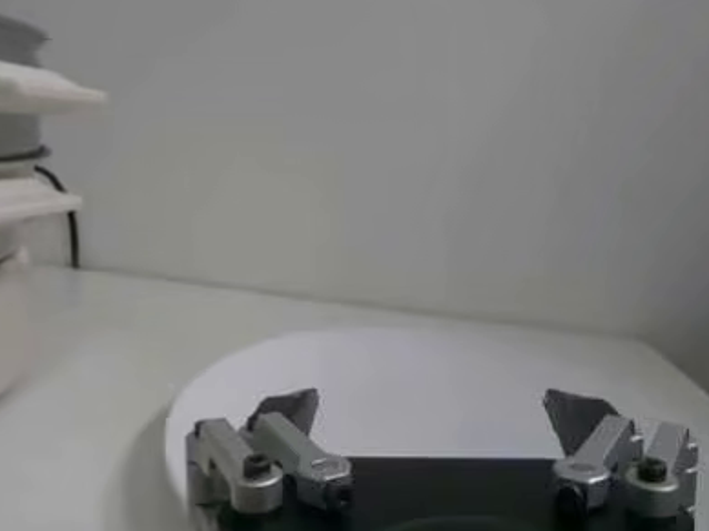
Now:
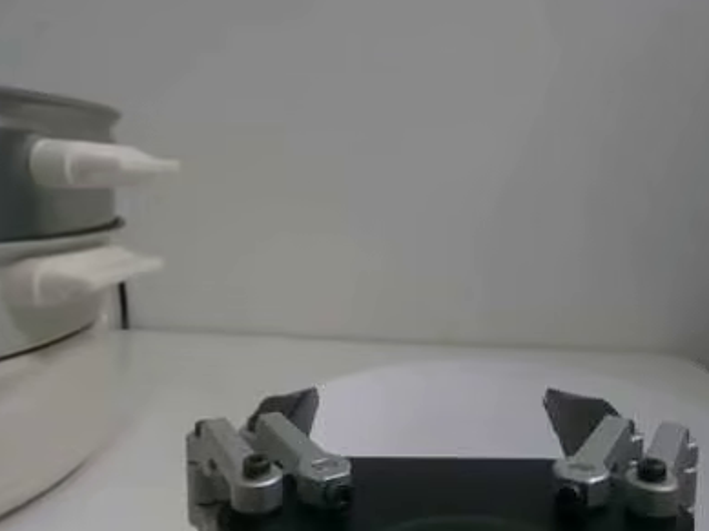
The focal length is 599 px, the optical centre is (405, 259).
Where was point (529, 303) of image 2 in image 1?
[494, 277]
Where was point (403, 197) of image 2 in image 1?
[373, 155]
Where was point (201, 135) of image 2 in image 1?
[163, 70]
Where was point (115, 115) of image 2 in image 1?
[40, 37]
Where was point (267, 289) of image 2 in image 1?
[223, 238]
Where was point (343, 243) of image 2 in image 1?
[306, 198]
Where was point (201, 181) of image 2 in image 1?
[161, 119]
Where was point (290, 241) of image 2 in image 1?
[251, 191]
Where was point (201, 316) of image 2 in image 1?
[153, 261]
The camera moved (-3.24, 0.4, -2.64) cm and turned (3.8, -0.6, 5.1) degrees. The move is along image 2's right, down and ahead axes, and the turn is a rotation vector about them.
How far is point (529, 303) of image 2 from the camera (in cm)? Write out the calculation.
Match in image 1: (494, 277)
Lens distortion: small
Without the rotation = (494, 277) rotated by (-3.8, 0.6, -5.1) degrees = (504, 309)
Parallax in x = 504 - 529 = -25 px
Pixels from centre = 504 - 405 = 99 px
Depth = (focal length × move right - pixels from centre × move ahead) / parallax = (599 × (-3.24) - 99 × (-2.64)) / (-25) = (-1940.76 - (-261.36)) / (-25) = -1679.4 / (-25) = 67.2 cm
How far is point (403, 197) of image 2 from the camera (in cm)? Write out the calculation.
Match in image 1: (373, 155)
Lens distortion: small
Without the rotation = (373, 155) rotated by (-3.8, 0.6, -5.1) degrees = (372, 198)
Parallax in x = 372 - 403 = -31 px
Pixels from centre = 372 - 405 = -33 px
Depth = (focal length × move right - pixels from centre × move ahead) / parallax = (599 × (-3.24) - (-33) × (-2.64)) / (-31) = (-1940.76 - 87.12) / (-31) = -2027.88 / (-31) = 65.4 cm
